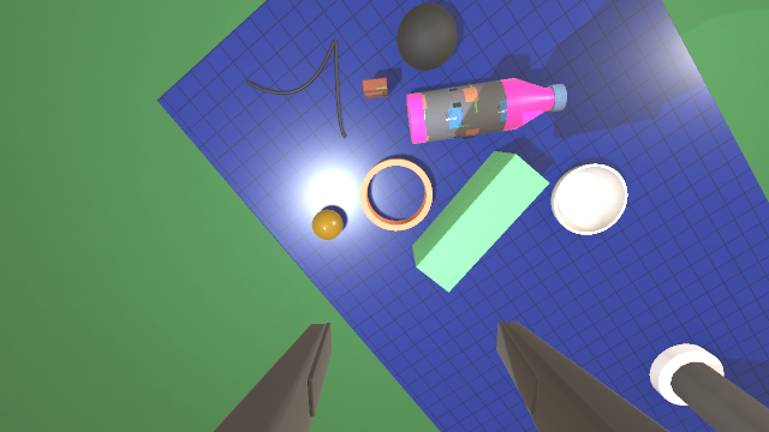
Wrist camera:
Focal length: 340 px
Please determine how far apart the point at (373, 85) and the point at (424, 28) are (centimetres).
7.7 cm
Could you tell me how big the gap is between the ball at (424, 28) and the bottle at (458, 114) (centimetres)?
2.2 cm
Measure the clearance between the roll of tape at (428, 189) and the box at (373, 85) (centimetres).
7.6 cm
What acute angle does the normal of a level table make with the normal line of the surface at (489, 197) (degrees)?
1°
